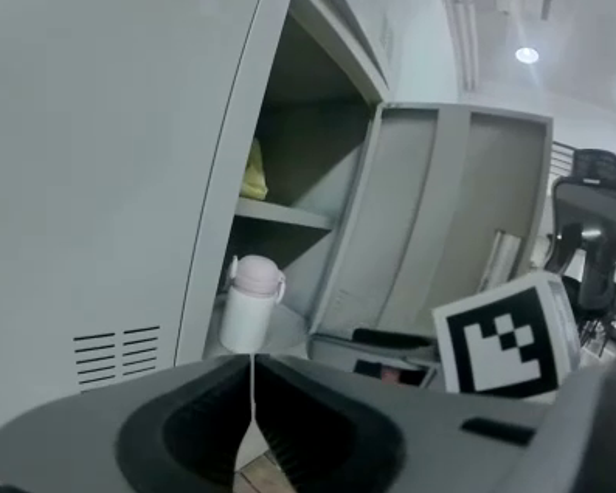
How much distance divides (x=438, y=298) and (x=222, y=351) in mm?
309

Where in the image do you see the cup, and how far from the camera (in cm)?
(249, 306), 28.9 cm

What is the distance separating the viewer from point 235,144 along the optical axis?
6.16 inches

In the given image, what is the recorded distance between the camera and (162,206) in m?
0.126

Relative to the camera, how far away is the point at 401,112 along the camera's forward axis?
0.342 meters

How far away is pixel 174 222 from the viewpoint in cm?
13.7

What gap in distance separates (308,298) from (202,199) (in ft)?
1.187

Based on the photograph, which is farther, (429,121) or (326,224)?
(326,224)

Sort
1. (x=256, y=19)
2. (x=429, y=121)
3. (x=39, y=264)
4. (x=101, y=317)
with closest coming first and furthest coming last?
(x=39, y=264), (x=101, y=317), (x=256, y=19), (x=429, y=121)

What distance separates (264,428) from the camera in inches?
3.74

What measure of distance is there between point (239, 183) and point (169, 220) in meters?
0.062

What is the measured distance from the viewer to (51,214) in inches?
2.89

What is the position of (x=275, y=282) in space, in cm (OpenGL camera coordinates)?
(-4.1, -4.8, -30.4)

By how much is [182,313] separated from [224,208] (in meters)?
0.093

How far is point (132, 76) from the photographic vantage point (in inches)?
3.34

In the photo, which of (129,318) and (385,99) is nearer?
(129,318)

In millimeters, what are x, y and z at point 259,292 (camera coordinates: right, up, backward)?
(-59, -59, -291)

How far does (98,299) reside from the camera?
0.347 ft
